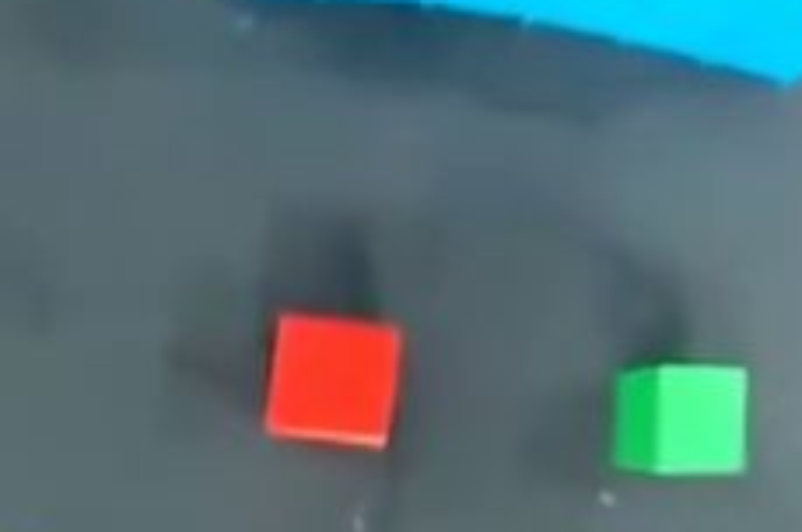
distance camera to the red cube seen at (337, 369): 0.18 metres
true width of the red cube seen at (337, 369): 0.03 metres
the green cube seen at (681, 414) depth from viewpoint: 0.18 metres
